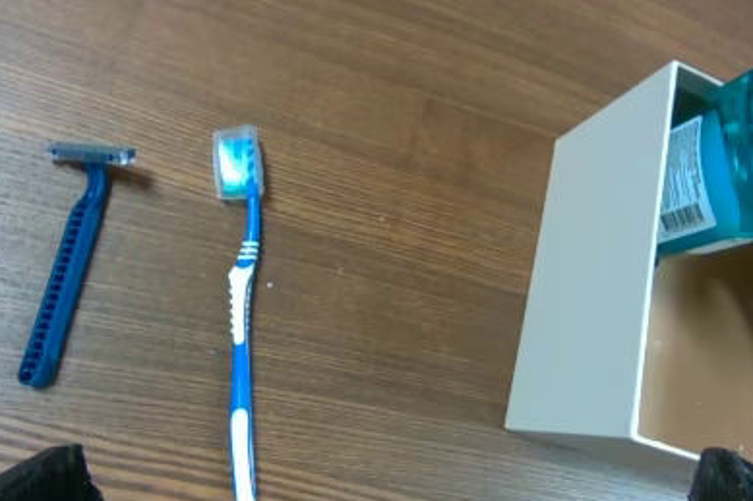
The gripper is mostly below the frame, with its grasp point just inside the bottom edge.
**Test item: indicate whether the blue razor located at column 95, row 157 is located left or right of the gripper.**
Left for the blue razor located at column 95, row 157.

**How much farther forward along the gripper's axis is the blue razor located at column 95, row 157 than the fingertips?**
8.3 inches in the pointing direction.

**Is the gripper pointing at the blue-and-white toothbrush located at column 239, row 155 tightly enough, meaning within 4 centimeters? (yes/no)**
no

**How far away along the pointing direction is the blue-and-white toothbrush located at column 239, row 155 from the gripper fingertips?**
Roughly 9.2 inches.

